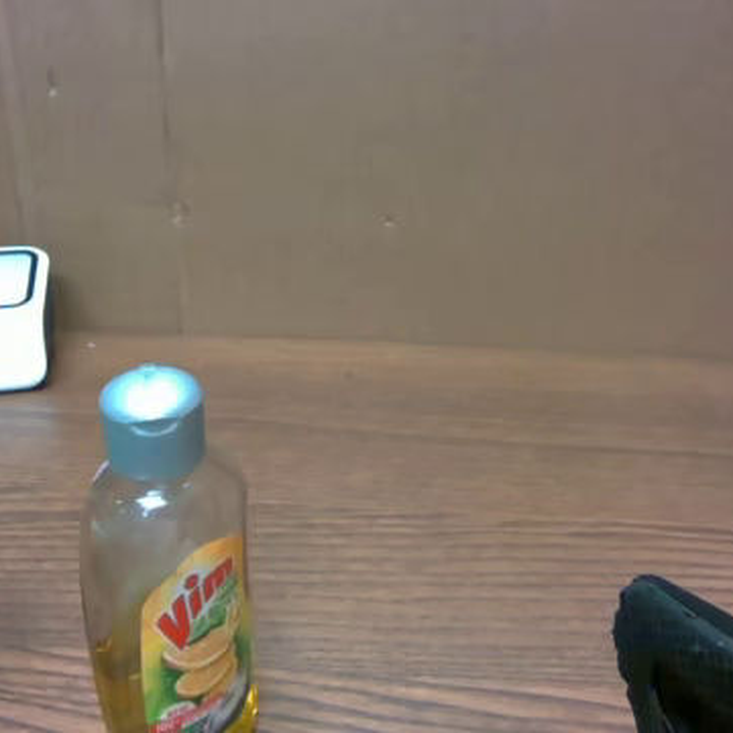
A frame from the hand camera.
Which side of the bottle at pixel [165, 560] do I nudge, right or left, so it ends up closer to the middle of the image? Left
A puck slides from the bottle at pixel [165, 560] horizontally toward the right border of the image. Will it go over the image's central vertical line? Yes
